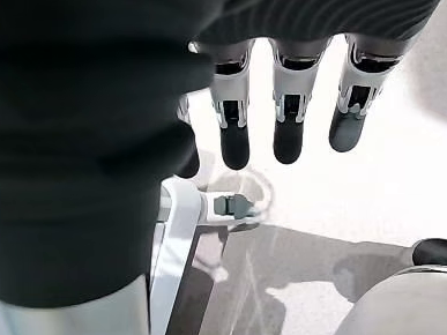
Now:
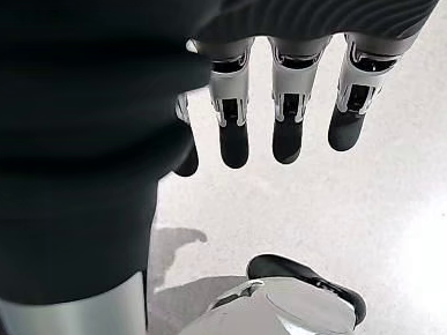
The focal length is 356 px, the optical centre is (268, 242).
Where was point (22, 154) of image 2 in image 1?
on the gripper
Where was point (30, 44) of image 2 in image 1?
on the gripper
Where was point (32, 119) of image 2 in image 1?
on the gripper
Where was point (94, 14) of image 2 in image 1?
on the gripper
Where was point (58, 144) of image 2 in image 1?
on the gripper
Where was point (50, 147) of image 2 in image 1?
on the gripper
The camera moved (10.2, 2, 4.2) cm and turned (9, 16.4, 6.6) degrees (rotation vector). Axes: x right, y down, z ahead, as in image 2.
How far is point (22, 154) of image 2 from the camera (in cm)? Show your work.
Match in image 1: it moves with the camera, so can't triangulate
Depth ≈ 4.5 cm
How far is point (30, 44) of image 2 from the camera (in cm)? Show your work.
Match in image 1: it moves with the camera, so can't triangulate
Depth ≈ 4.0 cm
